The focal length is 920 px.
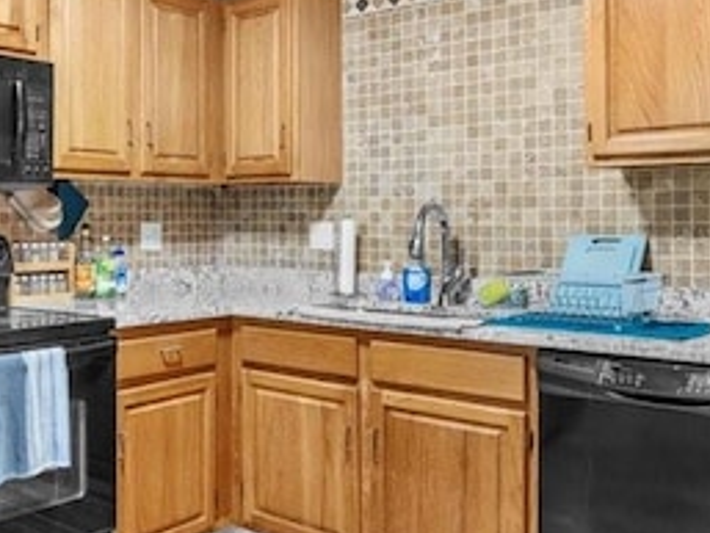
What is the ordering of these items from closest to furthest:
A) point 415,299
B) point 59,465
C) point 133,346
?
1. point 59,465
2. point 133,346
3. point 415,299

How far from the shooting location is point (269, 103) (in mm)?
3545

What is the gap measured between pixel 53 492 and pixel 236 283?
66.6 inches

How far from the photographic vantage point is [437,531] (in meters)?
2.83

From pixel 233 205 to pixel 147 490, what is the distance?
152 cm

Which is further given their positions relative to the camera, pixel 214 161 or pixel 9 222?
pixel 214 161

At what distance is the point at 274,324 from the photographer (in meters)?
3.14

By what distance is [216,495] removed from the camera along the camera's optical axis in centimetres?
325

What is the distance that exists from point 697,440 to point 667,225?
0.86m

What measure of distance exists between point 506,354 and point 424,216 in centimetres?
87

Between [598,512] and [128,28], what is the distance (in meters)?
2.17

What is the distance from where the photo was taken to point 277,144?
139 inches

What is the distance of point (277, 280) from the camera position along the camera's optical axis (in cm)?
392

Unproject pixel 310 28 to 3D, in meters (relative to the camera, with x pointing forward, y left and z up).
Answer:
(3.56, 0.19, 0.92)

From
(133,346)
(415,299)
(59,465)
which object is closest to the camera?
(59,465)

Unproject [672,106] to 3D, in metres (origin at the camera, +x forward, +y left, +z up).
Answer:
(2.72, -0.83, 0.44)

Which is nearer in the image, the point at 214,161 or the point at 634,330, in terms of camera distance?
the point at 634,330

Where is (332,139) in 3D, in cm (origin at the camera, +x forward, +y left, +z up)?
(368, 10, 50)

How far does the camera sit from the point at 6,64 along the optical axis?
8.77 ft

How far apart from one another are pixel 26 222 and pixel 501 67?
177 cm

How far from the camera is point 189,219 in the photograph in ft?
12.9

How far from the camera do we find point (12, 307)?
2989 millimetres

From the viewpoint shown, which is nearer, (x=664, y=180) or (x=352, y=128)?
(x=664, y=180)
